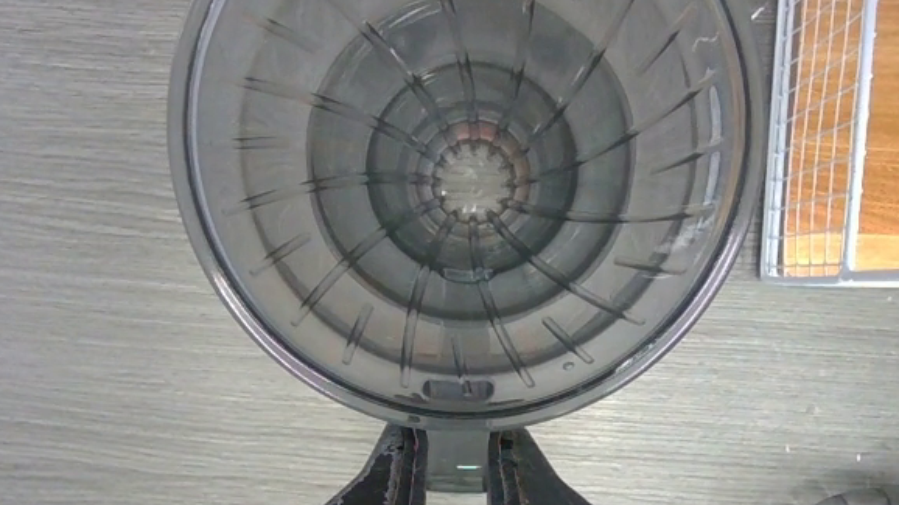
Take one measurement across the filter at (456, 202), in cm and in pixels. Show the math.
Real size ≈ 10.2 cm
Edges: (181, 202), (747, 202)
Size in the image = 747 − 181 = 566 px
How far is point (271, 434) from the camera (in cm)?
34.7
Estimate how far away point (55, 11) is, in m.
0.328
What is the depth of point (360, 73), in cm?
15.7
